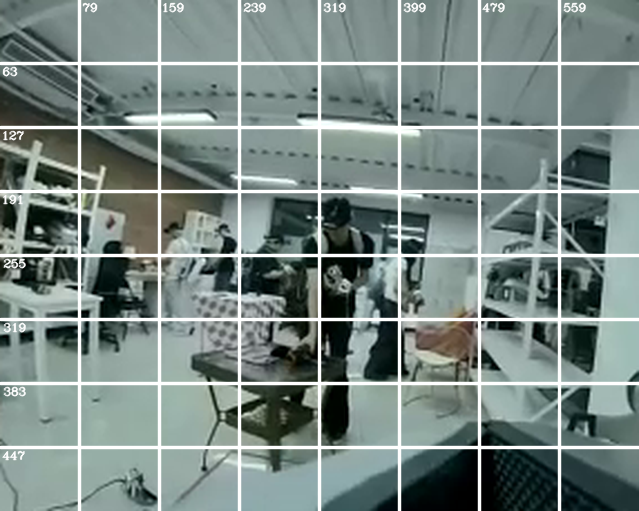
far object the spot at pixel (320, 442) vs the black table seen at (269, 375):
the spot at pixel (320, 442)
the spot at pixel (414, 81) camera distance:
281 centimeters
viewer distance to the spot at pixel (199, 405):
282 centimeters
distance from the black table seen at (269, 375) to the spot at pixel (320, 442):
96 centimeters
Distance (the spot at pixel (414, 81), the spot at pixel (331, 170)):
280 centimeters
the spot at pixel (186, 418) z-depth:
254 centimeters
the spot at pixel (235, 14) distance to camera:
247 centimeters
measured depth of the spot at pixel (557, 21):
153 centimeters
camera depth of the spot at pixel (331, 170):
554 centimeters
